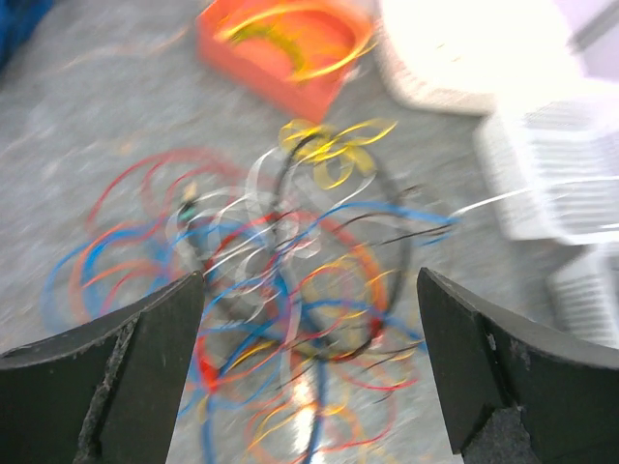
Report the depth value at point 41,34. (Unit: centimeters) Roughly is fine. Say it as you would aloud. Forty-seven centimetres
distance point 288,309 and point 143,233
(Unit: centimeters) Roughly is fine. Say it as you would aloud. Eighteen centimetres
Need the closer of point 113,430 and point 143,233 to the camera. Point 113,430
i need the depth for point 288,309
(Unit: centimeters) Roughly is fine. Say it as you would aloud. Forty-four centimetres
